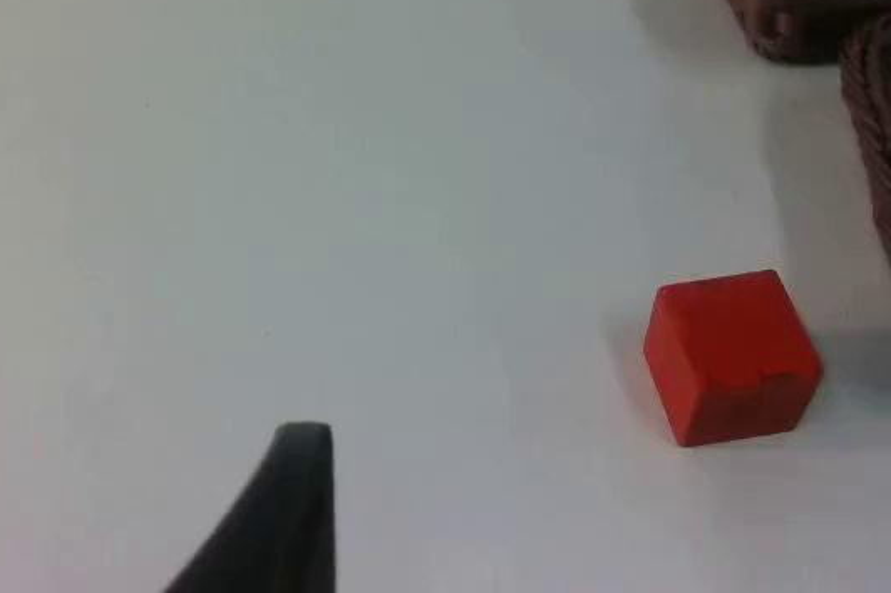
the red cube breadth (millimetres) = 63
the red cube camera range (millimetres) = 390
